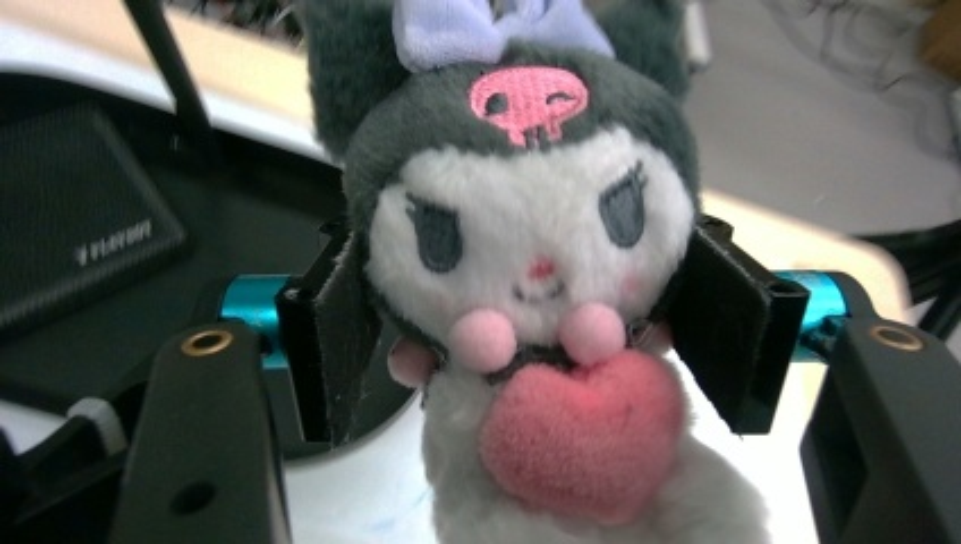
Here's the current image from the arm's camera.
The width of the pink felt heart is 2.9 centimetres.
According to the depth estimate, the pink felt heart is 7.3 centimetres from the camera.
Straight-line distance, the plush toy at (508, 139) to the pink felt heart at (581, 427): 4.8 centimetres.
